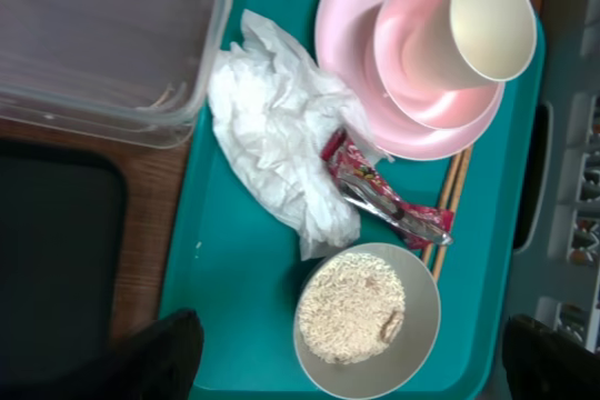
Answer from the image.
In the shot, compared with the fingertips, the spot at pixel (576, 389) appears lower.
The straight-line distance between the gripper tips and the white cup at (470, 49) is 229 millimeters.
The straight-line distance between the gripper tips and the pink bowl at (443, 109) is 278 millimeters.
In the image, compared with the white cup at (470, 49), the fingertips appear lower.
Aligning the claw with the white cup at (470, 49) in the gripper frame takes 83 millimeters to the right and 57 millimeters up.
